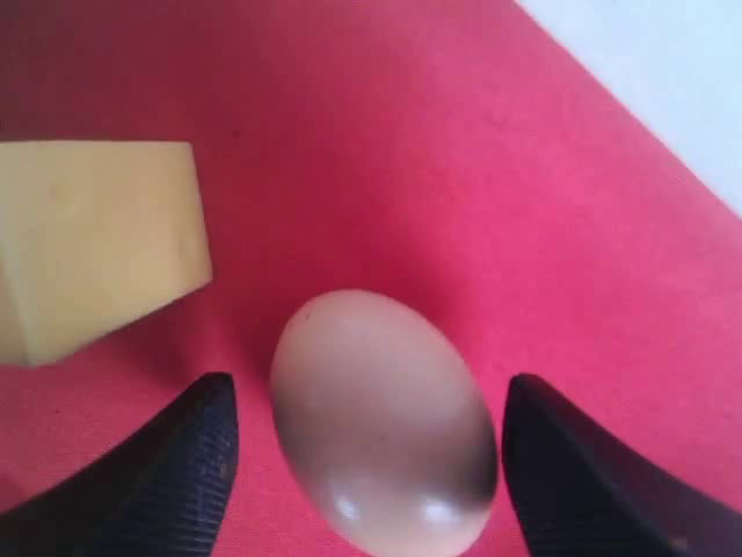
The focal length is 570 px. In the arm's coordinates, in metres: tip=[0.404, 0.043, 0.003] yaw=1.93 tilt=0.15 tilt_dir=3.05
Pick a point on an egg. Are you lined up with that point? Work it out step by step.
Egg: at (383, 419)
Where the gripper would land: (375, 416)
Offset right in the picture ≈ -0.001 m
Offset up in the picture ≈ 0.010 m
Picture right, in the arm's axes = (cos(yaw), sin(yaw)) = (cos(1.93), sin(1.93)) = (-0.352, 0.936)
Picture up, in the arm's axes = (-sin(yaw), cos(yaw)) = (-0.936, -0.352)
Move = offset right × picture right + offset up × picture up = -0.001 × (-0.352, 0.936) + 0.010 × (-0.936, -0.352) = (-0.009, -0.004) m
Goal = tip + move = (0.404, 0.043) + (-0.009, -0.004) = (0.395, 0.039) m
Distance to move = √((-0.009)² + (-0.004)²) = 0.010 m
Lined up (within 0.02 m)? 0.010 < 0.02, so yes
